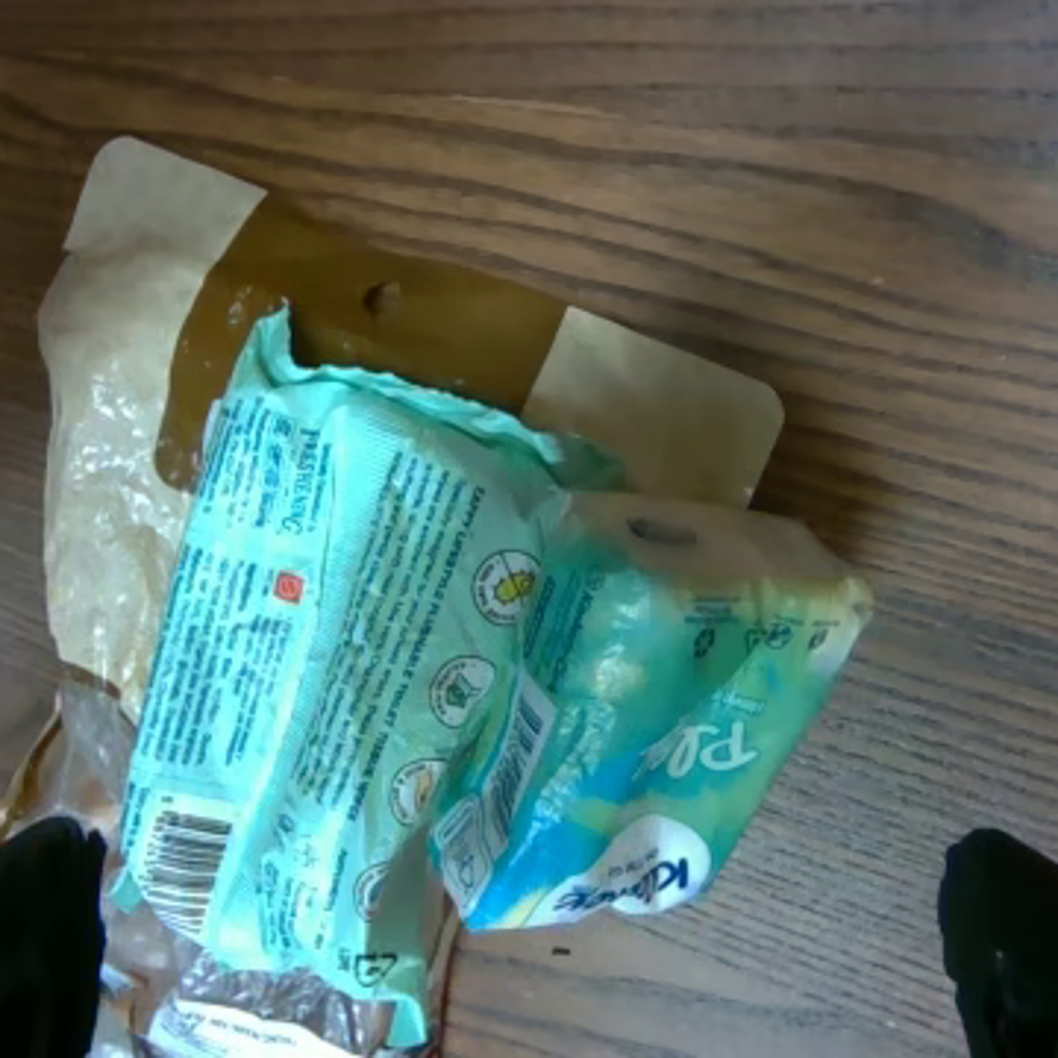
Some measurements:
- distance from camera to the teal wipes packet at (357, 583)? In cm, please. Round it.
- approx. 16 centimeters
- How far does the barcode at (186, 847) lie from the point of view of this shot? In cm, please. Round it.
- approx. 18 centimeters
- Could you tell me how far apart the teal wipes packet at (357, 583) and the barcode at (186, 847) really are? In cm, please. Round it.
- approx. 6 centimeters
